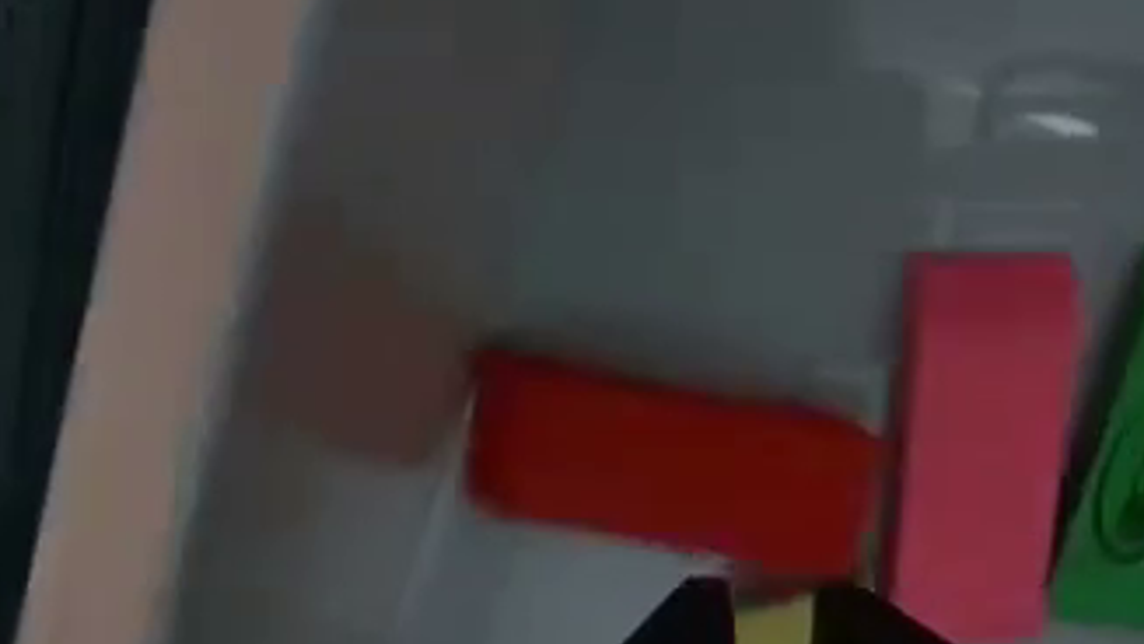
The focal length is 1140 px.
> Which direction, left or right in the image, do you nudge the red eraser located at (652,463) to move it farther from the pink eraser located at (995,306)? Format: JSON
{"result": "left"}
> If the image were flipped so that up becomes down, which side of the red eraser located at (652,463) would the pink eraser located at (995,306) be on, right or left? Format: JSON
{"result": "right"}
